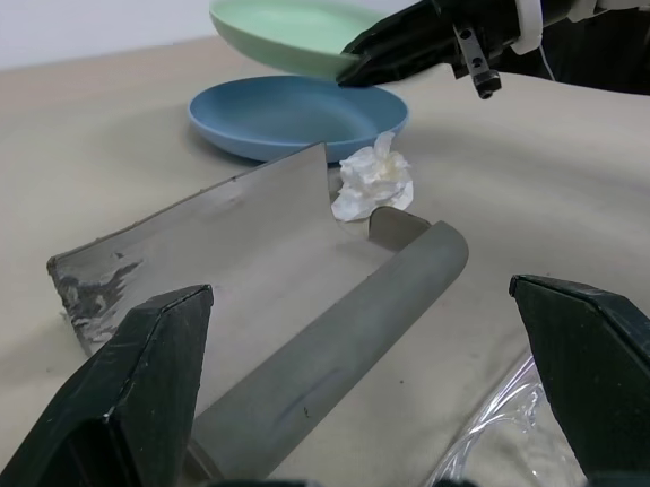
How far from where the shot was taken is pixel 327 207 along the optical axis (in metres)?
0.26

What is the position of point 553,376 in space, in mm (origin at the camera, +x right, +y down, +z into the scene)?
(44, 26, 85)

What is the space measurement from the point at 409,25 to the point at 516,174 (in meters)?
0.15

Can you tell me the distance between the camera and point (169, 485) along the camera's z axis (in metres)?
0.07

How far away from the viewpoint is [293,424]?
137mm

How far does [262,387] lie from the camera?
0.14 metres

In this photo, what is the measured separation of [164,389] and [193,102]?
1.147 ft

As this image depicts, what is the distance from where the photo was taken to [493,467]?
0.15 meters

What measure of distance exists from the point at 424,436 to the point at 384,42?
0.23 m

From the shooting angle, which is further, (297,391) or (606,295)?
(297,391)

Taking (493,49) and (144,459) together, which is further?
(493,49)

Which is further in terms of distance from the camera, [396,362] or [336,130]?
[336,130]

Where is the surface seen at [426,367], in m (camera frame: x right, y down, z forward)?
(0.043, 0.053, 0.190)

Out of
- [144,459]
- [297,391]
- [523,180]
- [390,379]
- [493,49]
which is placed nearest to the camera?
[144,459]

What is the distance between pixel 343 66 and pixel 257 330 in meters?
0.18

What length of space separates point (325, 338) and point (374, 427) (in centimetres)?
4.0

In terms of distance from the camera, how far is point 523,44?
24.3 cm

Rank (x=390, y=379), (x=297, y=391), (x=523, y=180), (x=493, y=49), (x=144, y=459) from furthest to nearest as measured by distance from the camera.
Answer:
(x=523, y=180)
(x=493, y=49)
(x=390, y=379)
(x=297, y=391)
(x=144, y=459)

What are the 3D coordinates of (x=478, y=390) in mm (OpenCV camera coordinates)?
(63, 60, 182)

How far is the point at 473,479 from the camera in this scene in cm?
15.0

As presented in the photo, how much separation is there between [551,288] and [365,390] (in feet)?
0.35

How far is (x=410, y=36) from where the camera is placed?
267mm

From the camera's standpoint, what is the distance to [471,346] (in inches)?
7.93
